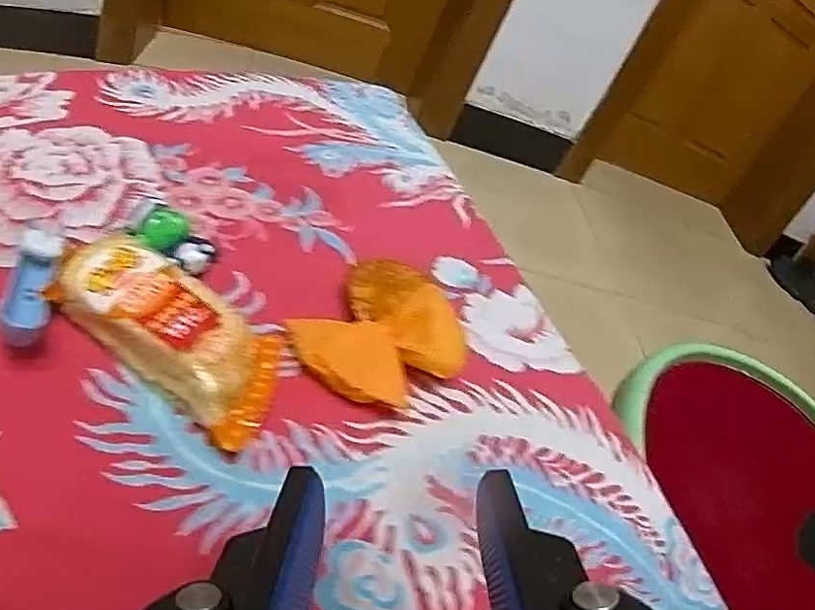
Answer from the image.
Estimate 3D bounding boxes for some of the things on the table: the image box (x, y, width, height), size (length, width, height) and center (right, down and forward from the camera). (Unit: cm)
packaged bread snack: [56, 234, 225, 218], [9.4, 4.2, 2.3], [-8.8, 1.0, 20.6] cm
orange pumpkin piece: [286, 319, 122, 90], [4.3, 3.3, 1.6], [-2.5, 2.3, 22.9] cm
orange pumpkin piece: [390, 283, 77, 96], [3.4, 2.5, 2.7], [0.7, 1.6, 24.4] cm
orange pumpkin piece: [346, 258, 85, 63], [2.8, 2.3, 2.7], [-1.4, -0.5, 25.4] cm

